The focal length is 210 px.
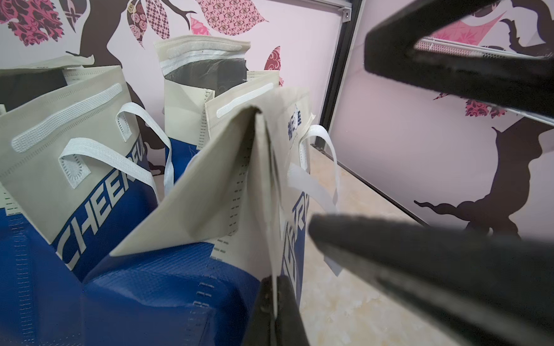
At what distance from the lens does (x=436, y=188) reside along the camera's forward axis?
0.553 meters

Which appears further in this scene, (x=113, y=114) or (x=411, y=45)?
(x=113, y=114)

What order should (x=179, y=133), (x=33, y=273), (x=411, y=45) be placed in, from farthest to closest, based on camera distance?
1. (x=179, y=133)
2. (x=33, y=273)
3. (x=411, y=45)

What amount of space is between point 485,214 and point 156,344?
2.131 ft

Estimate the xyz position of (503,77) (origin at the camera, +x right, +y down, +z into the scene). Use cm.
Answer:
(7.5, -3.0, 7.2)

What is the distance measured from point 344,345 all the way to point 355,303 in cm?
6.4

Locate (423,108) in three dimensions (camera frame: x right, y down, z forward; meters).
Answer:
(0.368, -0.154, 0.542)

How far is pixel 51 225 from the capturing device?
15.3cm

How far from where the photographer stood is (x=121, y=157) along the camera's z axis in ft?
0.652

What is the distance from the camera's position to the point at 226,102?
0.250 meters

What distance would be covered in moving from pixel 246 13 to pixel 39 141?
0.496m

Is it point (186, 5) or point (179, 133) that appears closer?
point (179, 133)

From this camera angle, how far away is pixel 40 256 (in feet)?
0.485

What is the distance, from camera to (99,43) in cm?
38.7

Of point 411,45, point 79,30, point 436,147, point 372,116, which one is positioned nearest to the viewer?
point 411,45

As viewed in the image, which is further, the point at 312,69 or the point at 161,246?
the point at 312,69

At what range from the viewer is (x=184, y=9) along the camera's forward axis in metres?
0.432

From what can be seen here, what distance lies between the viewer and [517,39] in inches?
15.37

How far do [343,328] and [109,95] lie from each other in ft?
1.325

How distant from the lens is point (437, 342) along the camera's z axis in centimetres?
31.3

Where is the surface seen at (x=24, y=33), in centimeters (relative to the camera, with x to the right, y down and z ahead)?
(-41.6, -21.4, 33.2)

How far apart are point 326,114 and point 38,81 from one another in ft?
2.371

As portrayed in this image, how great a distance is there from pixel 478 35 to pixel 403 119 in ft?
0.674
